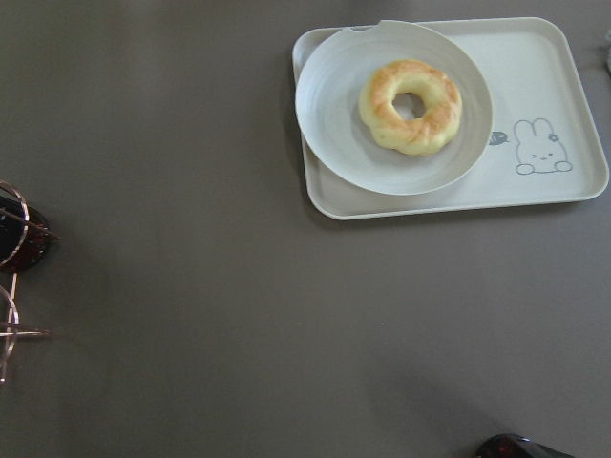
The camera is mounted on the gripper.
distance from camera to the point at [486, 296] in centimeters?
42.0 centimetres

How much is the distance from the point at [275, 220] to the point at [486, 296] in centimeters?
21.4 centimetres

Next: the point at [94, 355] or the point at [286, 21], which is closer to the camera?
the point at [94, 355]

